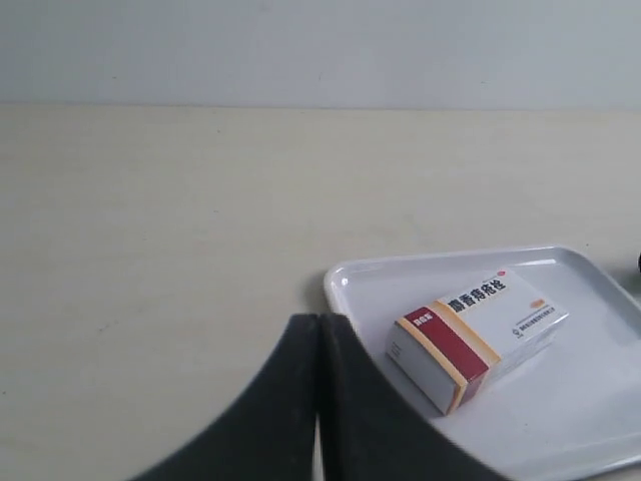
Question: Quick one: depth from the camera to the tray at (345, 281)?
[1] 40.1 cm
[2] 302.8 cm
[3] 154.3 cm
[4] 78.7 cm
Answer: 1

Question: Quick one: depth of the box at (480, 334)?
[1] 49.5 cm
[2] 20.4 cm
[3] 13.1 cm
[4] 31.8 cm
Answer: 4

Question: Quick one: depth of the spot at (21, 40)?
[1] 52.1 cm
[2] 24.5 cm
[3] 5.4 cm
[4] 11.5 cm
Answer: 1

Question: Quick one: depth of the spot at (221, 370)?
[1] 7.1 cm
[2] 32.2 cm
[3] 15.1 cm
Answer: 2

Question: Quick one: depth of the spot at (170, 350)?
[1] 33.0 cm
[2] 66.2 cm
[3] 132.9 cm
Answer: 1

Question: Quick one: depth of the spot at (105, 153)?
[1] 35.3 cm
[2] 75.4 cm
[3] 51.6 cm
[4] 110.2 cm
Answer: 3

